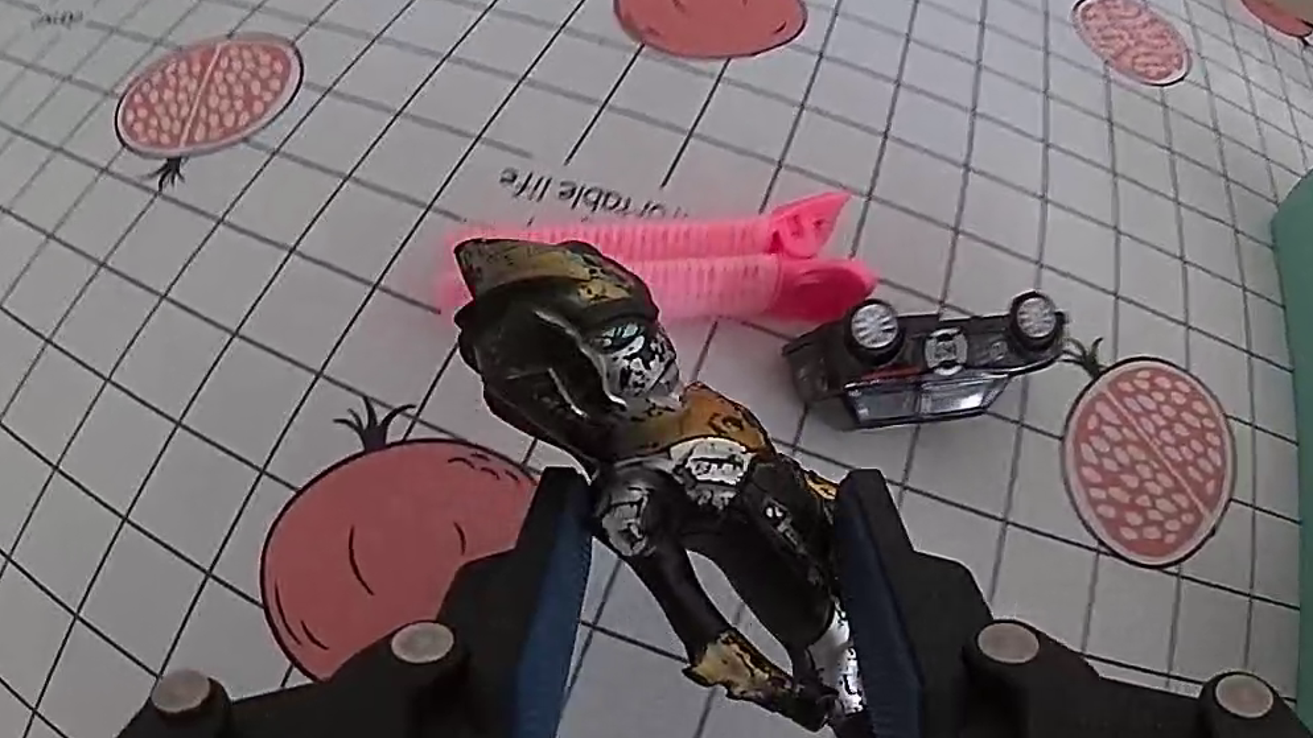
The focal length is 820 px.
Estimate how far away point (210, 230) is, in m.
0.207
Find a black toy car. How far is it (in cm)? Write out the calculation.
Position in the image: (888, 369)
Edges: (921, 314), (934, 419)
Size in pixels = sqrt((934 - 921)^2 + (419 - 314)^2) = 106 px
Physical size: about 2.5 cm
Distance = focal length * physical size / size in pixels = 820 * 2.5 / 106 = 19.3 cm
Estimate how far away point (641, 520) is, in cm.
10.8
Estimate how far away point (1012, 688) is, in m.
0.068
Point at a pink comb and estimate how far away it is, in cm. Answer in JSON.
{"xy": [799, 226], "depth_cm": 20.5}
